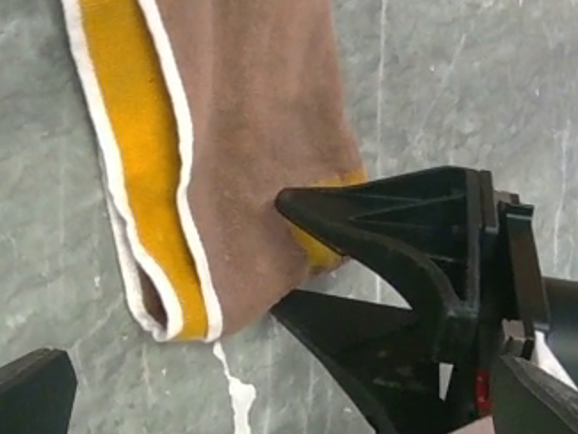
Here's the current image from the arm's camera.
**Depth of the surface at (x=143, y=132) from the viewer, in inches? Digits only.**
12.1

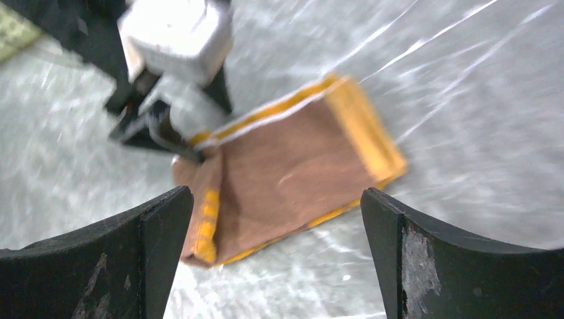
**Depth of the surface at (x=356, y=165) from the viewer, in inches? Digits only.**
10.0

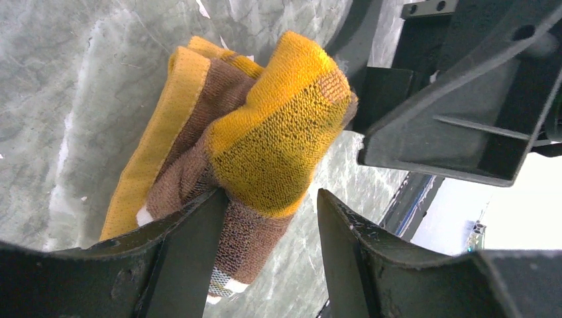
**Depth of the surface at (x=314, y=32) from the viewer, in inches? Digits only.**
8.1

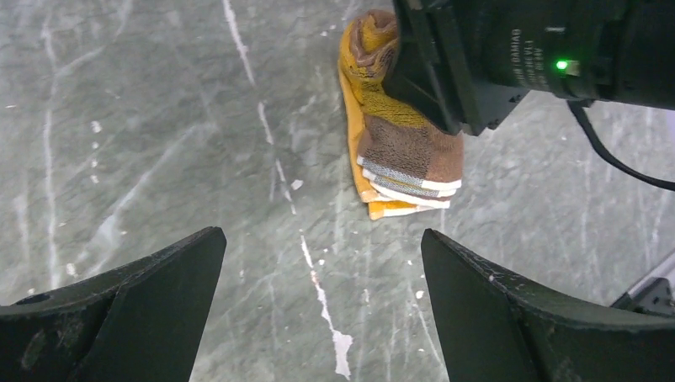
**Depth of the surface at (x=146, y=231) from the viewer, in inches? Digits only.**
8.6

